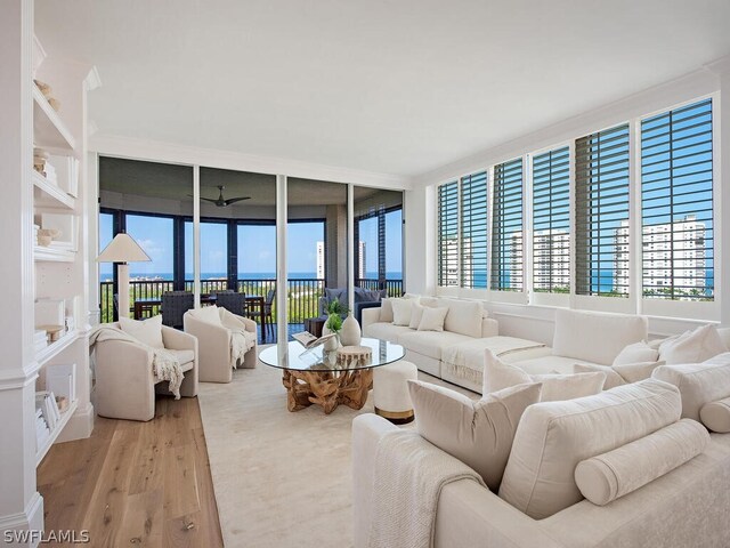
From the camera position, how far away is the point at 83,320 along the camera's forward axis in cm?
297

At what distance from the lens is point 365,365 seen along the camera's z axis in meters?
3.18

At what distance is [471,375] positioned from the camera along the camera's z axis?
3818 millimetres

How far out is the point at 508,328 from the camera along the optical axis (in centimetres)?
474

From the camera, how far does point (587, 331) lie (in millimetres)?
3441

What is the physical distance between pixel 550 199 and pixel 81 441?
186 inches

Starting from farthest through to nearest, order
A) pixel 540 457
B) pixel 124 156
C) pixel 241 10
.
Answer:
pixel 124 156
pixel 241 10
pixel 540 457

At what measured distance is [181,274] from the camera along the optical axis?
16.5 feet

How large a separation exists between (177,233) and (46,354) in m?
3.14

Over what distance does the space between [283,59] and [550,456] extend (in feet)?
9.33

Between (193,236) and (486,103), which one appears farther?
(193,236)

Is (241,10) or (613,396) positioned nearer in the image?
(613,396)

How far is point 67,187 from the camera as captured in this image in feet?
9.01

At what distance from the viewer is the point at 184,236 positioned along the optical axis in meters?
5.07

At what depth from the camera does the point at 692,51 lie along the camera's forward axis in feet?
9.03

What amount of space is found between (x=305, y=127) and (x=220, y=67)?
1294 millimetres

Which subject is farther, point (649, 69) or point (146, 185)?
point (146, 185)

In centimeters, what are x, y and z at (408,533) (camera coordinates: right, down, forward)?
(13, 78, 119)

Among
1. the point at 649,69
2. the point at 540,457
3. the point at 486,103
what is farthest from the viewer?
the point at 486,103

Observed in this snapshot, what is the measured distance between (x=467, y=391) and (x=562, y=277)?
157 cm

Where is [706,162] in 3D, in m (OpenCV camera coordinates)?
(2.62, -0.85, 3.04)

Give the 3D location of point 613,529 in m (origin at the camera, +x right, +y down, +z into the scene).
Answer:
(0.60, 0.62, 0.96)

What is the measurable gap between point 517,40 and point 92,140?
173 inches
